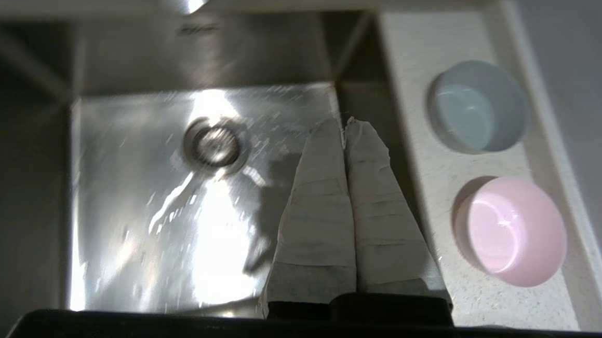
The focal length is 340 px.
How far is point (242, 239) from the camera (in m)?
0.579
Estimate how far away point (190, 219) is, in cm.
57.4
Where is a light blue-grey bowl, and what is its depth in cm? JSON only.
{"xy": [476, 106], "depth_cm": 46.2}
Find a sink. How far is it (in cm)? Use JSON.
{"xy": [130, 255], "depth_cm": 54.2}
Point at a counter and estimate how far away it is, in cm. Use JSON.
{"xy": [432, 182], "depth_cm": 42.2}
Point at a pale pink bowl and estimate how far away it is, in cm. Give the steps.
Position in the image: (514, 231)
Endpoints: (490, 181), (541, 283)
Span in pixels = √((541 - 490)² + (283 - 181)²) = 114 px
Actual span ≈ 12.9 cm
Distance from the camera = focal length · actual span / span in pixels = 340 · 12.9 / 114 = 38.5 cm
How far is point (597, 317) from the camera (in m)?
0.386
